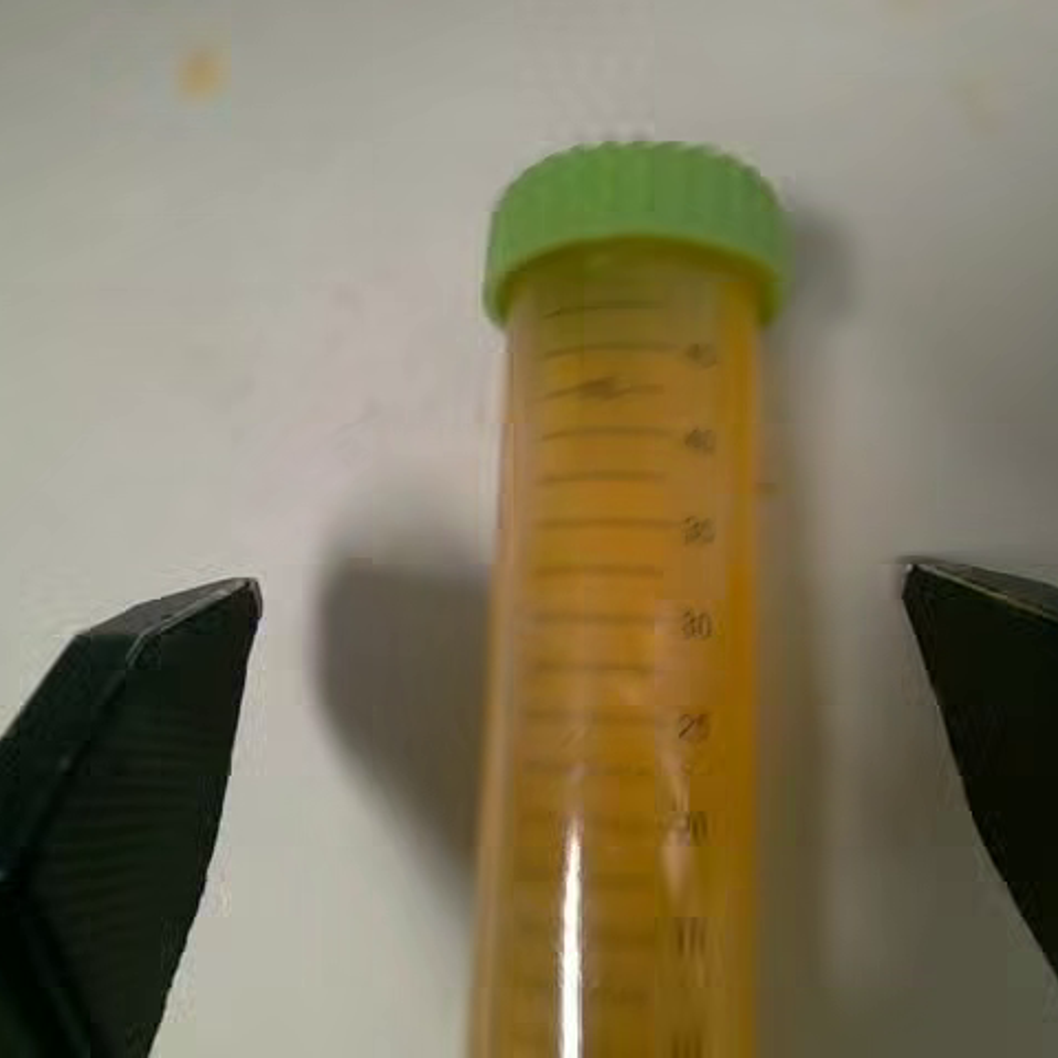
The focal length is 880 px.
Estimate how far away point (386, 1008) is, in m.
0.104
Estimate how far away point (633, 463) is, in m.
0.091
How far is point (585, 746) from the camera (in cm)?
8.7
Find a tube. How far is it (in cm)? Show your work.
Location: (631, 596)
Opposite edges: (494, 598), (758, 602)
Size in the image = √((758 − 494)² + (602 − 598)²) = 264 px
True size ≈ 2.9 cm
Distance from the camera = focal length × true size ÷ size in the image = 880 × 2.9 ÷ 264 = 9.7 cm
